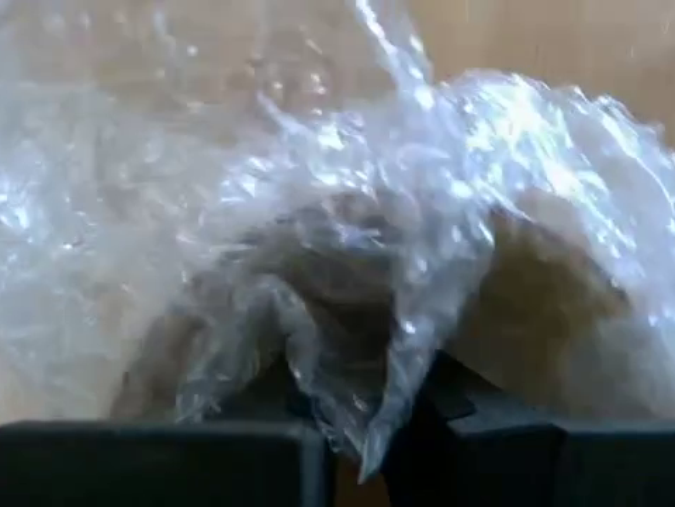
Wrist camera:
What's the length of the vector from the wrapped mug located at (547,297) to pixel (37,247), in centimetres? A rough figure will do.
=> 14 centimetres
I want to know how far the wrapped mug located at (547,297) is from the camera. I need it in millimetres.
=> 106 millimetres
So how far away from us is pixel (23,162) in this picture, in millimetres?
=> 128 millimetres
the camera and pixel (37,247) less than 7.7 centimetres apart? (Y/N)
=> N
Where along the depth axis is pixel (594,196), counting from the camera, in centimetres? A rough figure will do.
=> 11 centimetres
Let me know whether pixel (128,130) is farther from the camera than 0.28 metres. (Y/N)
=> N
